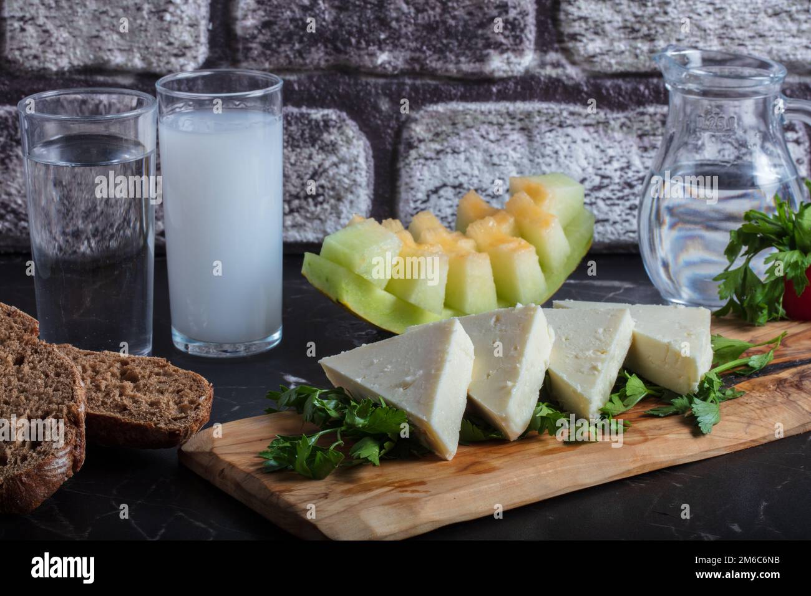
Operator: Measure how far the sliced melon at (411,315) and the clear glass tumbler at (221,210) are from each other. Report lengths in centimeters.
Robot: 12.1 cm
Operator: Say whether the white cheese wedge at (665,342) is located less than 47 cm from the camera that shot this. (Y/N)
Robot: N
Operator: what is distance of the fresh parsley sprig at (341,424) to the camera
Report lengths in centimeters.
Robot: 73.1 cm
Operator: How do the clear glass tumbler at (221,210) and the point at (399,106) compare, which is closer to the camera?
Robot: The clear glass tumbler at (221,210)
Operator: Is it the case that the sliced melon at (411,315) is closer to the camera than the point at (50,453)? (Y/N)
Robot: N
